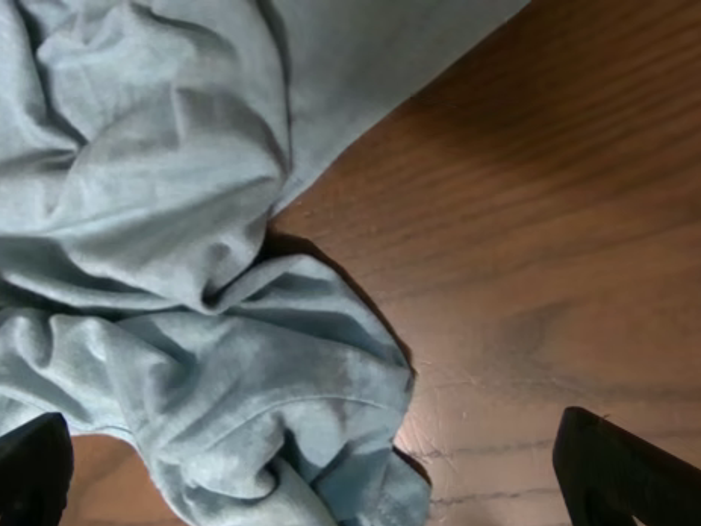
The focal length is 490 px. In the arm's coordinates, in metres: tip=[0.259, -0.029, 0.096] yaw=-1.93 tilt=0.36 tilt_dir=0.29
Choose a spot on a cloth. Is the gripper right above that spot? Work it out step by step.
Cloth: at (79, 138)
Going straight down, the gripper lands at: (369, 320)
Offset right in the image: about -0.128 m
Offset up in the image: about 0.075 m
Image right, in the arm's axes = (cos(yaw), sin(yaw)) = (cos(-1.93), sin(-1.93)) = (-0.352, -0.936)
Image up, in the arm's axes = (-sin(yaw), cos(yaw)) = (0.936, -0.352)
Move = offset right * image right + offset up * image up = -0.128 * (-0.352, -0.936) + 0.075 * (0.936, -0.352) = (0.115, 0.093) m
New position = tip + move = (0.259, -0.029) + (0.115, 0.093) = (0.374, 0.064) m
Distance to move = sqrt(0.115^2 + 0.093^2) = 0.148 m
Lined up (within 0.02 m)? 0.148 >= 0.02, so no
